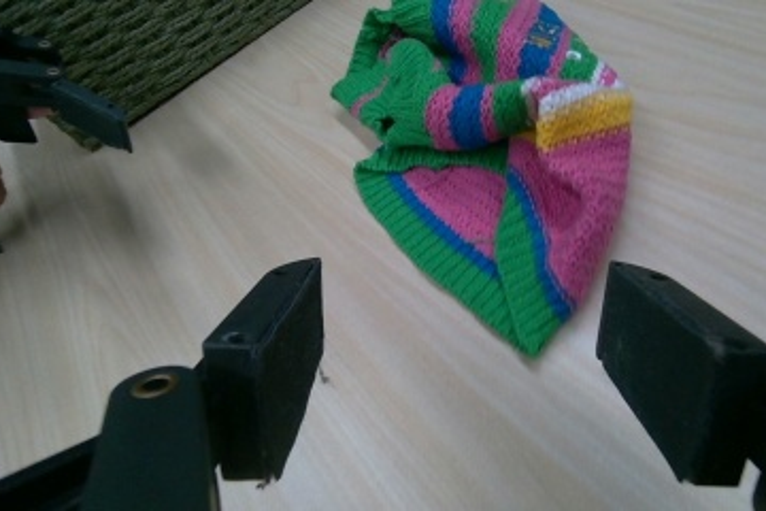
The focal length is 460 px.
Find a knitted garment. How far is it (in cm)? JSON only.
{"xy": [490, 101], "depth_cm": 19.1}
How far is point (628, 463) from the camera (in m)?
0.151
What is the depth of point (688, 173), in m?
0.202
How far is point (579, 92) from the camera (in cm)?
18.3
